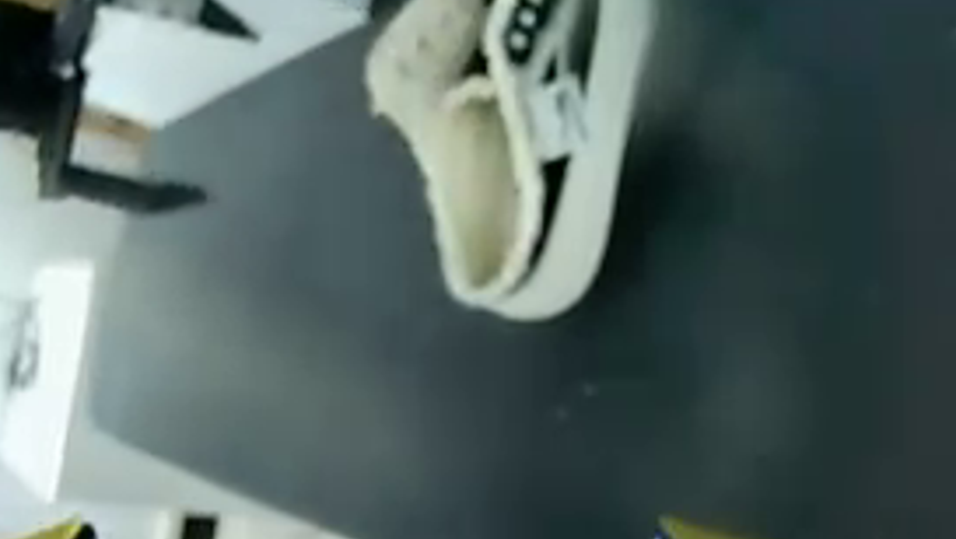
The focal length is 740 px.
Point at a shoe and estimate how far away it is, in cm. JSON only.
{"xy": [502, 75], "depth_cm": 31.7}
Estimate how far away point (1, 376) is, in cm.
151.7
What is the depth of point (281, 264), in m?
0.579
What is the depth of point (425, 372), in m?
0.439
